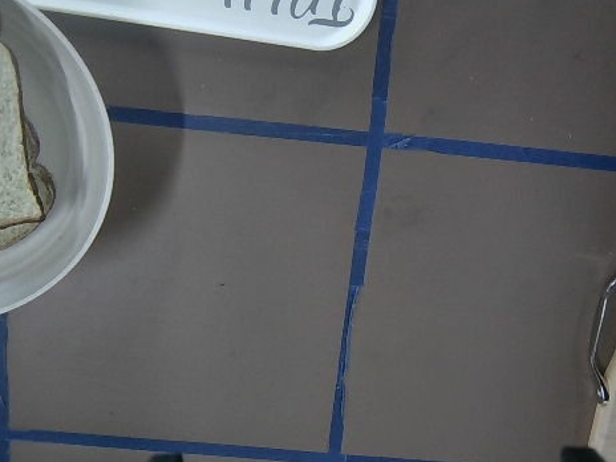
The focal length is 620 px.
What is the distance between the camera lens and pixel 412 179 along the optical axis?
0.414 meters

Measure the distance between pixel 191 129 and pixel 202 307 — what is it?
0.123 meters

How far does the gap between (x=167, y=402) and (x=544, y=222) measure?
0.972 ft

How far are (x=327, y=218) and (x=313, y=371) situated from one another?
4.44 inches

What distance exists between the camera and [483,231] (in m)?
0.422

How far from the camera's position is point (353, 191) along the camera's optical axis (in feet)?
1.363

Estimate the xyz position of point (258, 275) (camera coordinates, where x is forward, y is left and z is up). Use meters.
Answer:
(0.428, 0.034, -0.031)

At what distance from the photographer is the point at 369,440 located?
456 mm

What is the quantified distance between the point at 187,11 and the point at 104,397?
0.273 m

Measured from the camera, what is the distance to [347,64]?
1.304ft

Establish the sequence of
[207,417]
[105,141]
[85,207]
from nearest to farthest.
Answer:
1. [105,141]
2. [85,207]
3. [207,417]

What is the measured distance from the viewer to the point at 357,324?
0.437 meters

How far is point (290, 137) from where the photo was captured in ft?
1.337

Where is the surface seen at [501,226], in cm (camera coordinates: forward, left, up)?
(42.0, -13.2, 0.3)

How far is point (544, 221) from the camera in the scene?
0.420m

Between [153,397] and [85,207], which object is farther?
[153,397]

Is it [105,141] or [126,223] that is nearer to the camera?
[105,141]

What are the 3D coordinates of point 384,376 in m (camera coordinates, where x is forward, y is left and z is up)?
(0.445, -0.055, -0.106)

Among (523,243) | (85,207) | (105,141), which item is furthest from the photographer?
(523,243)

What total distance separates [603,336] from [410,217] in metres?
0.166

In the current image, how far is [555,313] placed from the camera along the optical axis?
17.10 inches

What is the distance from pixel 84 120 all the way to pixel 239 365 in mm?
196
